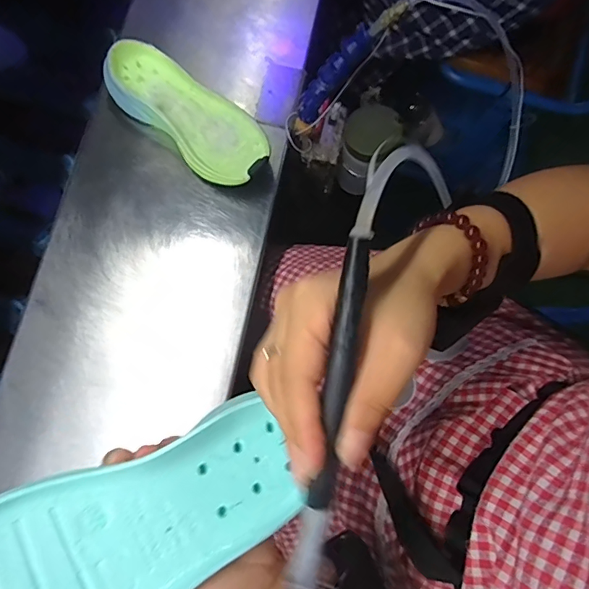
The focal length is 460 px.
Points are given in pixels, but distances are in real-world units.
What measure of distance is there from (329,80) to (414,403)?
1.114 feet

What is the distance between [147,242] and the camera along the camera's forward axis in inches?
20.71

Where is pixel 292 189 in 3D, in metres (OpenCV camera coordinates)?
(-0.003, -0.166, 0.726)

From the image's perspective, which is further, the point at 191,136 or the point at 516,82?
the point at 191,136

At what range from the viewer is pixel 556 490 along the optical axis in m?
0.267

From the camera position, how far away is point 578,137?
1.112 meters

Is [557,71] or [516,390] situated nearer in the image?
[516,390]

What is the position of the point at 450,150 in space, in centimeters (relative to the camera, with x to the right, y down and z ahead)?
(42.1, -39.0, 125.2)

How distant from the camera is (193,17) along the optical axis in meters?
0.602

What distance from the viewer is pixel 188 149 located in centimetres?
52.4

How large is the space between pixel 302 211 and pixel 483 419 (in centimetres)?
47.4

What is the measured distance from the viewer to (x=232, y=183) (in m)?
0.508

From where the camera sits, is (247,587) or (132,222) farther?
(132,222)

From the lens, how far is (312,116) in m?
0.538

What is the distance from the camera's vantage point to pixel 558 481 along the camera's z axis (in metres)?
0.270

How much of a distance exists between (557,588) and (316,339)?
17.4 centimetres

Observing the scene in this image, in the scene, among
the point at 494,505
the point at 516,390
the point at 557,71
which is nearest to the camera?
the point at 494,505

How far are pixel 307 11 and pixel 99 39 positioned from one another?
12.55 inches

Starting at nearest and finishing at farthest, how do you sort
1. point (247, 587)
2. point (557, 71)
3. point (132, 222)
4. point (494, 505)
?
point (247, 587) < point (494, 505) < point (132, 222) < point (557, 71)

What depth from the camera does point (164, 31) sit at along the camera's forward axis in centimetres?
58.6

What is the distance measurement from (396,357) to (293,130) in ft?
1.449

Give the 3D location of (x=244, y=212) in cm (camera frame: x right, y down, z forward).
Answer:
(-5.8, -9.6, 54.2)

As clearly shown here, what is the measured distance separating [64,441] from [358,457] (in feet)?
1.278
